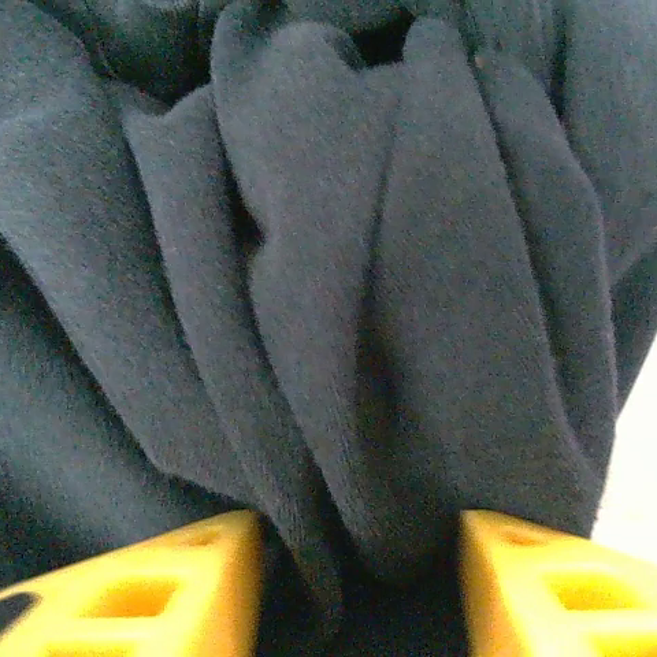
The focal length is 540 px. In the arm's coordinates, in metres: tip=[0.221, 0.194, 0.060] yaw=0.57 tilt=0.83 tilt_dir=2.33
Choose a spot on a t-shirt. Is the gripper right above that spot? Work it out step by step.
T-shirt: pixel (331, 247)
Going straight down, the gripper lands at: (362, 537)
Gap right in the image ≈ 0.003 m
Gap up in the image ≈ 0.037 m
Image right, in the arm's axes = (cos(yaw), sin(yaw)) = (cos(0.57), sin(0.57)) = (0.842, 0.540)
Image up, in the arm's axes = (-sin(yaw), cos(yaw)) = (-0.540, 0.842)
Move = gap right × image right + gap up × image up = 0.003 × (0.842, 0.540) + 0.037 × (-0.540, 0.842) = (-0.017, 0.033) m
Goal = tip + move = (0.221, 0.194) + (-0.017, 0.033) = (0.204, 0.227) m
Distance to move = √((-0.017)² + 0.033²) = 0.037 m
Lined up (within 0.02 m)? 0.037 ≥ 0.02, so no
